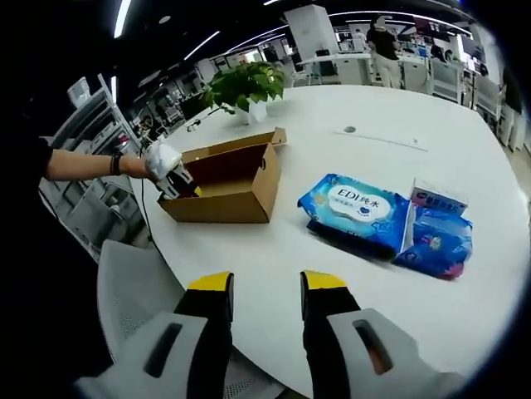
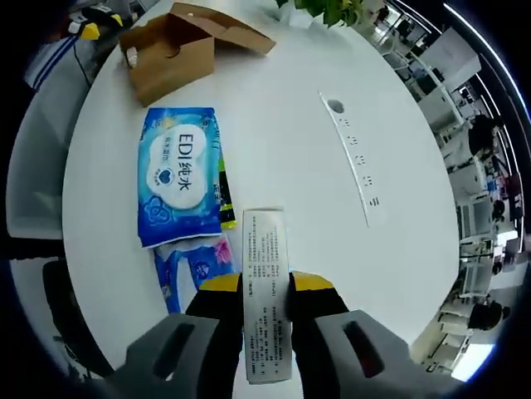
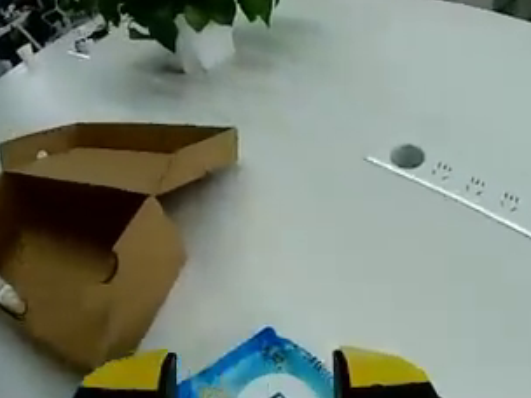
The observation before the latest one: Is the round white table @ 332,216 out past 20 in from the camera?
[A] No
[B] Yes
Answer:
[A] No
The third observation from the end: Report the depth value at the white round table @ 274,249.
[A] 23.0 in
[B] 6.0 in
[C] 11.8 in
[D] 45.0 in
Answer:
[C] 11.8 in
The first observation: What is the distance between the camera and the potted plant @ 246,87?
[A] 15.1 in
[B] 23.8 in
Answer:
[B] 23.8 in
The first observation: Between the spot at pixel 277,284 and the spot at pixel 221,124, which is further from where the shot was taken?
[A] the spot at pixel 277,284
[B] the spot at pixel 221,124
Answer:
[B] the spot at pixel 221,124
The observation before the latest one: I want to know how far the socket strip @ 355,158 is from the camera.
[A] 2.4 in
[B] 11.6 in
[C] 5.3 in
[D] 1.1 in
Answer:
[B] 11.6 in
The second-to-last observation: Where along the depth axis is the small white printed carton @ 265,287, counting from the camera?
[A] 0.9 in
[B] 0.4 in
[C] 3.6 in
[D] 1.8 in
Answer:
[C] 3.6 in
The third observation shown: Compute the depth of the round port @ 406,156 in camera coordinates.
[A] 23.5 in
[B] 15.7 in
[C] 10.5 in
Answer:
[B] 15.7 in
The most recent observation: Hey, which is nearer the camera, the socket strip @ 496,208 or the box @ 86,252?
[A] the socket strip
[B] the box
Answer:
[A] the socket strip
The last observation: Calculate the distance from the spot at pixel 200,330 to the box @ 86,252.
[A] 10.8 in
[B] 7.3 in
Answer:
[B] 7.3 in
